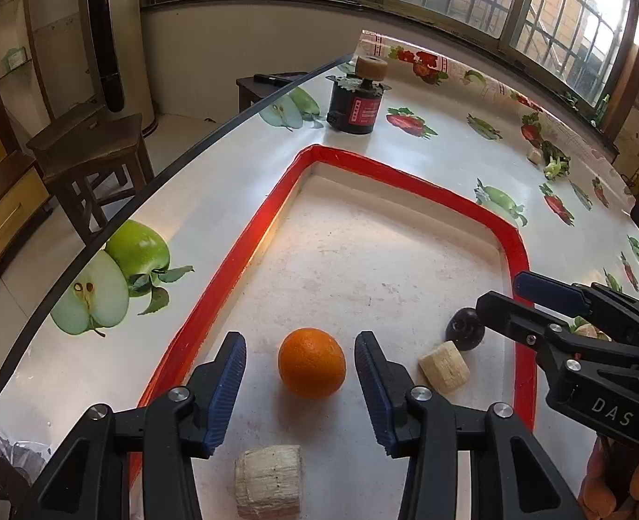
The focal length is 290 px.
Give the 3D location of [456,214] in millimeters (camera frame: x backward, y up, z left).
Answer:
(-229, 40, -120)

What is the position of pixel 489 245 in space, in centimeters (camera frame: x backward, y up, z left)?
(-23.3, 1.4, -15.9)

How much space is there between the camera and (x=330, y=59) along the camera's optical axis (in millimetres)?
1130

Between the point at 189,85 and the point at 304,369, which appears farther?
the point at 189,85

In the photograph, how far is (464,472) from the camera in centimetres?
12.1

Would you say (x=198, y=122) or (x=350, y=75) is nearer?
(x=350, y=75)

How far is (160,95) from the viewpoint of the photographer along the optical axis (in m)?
1.519

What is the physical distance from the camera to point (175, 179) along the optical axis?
189 mm

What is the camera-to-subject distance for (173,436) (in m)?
0.056

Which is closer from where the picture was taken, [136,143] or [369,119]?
[369,119]

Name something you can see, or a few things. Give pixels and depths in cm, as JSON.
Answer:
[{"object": "orange", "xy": [312, 362], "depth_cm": 12.2}, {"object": "red-rimmed white tray", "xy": [239, 257], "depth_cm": 15.8}, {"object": "wooden stool", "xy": [90, 155], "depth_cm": 66.1}]

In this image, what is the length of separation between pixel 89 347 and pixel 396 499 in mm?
195

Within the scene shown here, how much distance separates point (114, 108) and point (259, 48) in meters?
0.934

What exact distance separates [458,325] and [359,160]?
0.483ft

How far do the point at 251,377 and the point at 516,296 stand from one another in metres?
0.201

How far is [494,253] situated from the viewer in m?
0.229

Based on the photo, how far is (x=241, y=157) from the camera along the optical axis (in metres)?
0.231

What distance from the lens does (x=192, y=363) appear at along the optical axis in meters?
0.130
